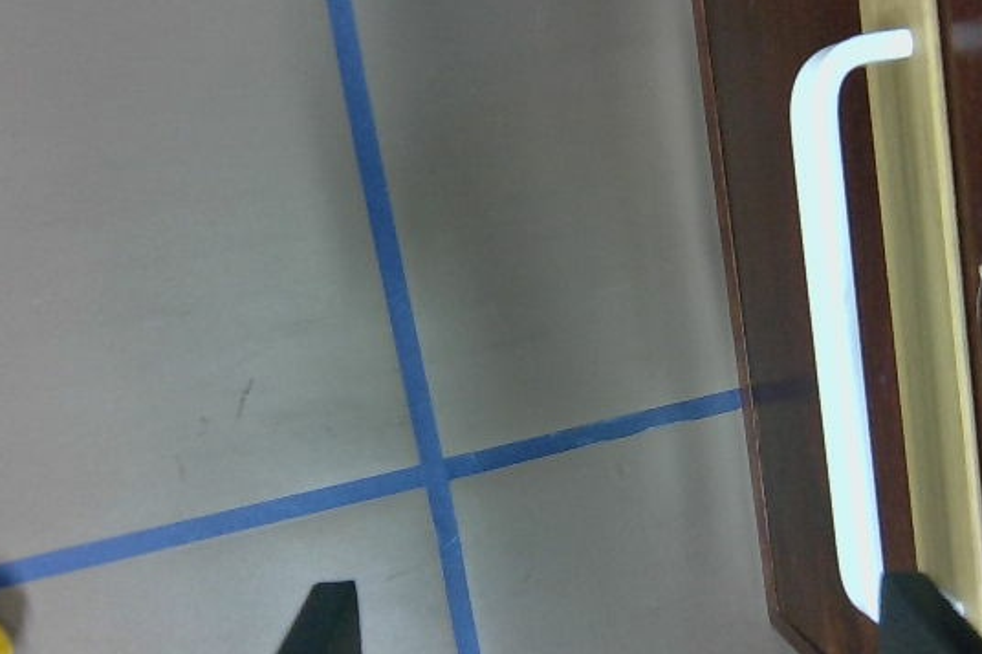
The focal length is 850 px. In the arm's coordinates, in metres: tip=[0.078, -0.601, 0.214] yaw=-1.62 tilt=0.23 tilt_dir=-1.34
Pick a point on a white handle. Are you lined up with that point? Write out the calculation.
White handle: at (821, 77)
Where the gripper would land: (468, 400)
Offset right in the picture ≈ 0.074 m
Offset up in the picture ≈ 0.109 m
Picture right, in the arm's axes = (cos(yaw), sin(yaw)) = (cos(-1.62), sin(-1.62)) = (-0.049, -0.999)
Picture up, in the arm's axes = (-sin(yaw), cos(yaw)) = (0.999, -0.049)
Move = offset right * picture right + offset up * picture up = 0.074 * (-0.049, -0.999) + 0.109 * (0.999, -0.049) = (0.105, -0.079) m
Goal = tip + move = (0.078, -0.601) + (0.105, -0.079) = (0.183, -0.680) m
Length of the move = sqrt(0.105^2 + (-0.079)^2) = 0.131 m
Lined up (within 0.02 m)? 0.131 >= 0.02, so no
